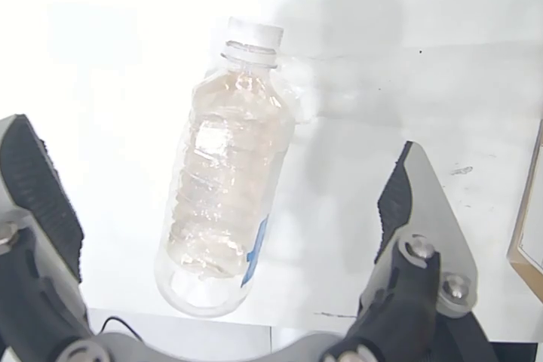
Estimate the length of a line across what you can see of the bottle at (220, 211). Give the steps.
Physical size ~ 18.5 cm
Opposite edges: (197, 316), (262, 25)
Apparent size = sqrt((262 - 197)**2 + (316 - 25)**2) = 298 px
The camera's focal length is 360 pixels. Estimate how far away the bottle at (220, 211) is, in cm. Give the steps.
Depth = focal length * physical size / apparent size = 360 * 18.5 / 298 = 22.3 cm
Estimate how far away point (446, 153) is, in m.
0.232
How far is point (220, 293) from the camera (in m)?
0.220
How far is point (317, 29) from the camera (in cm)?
21.9
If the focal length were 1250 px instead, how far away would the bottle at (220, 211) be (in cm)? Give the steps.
Depth = focal length * physical size / apparent size = 1250 * 18.5 / 298 = 77.6 cm
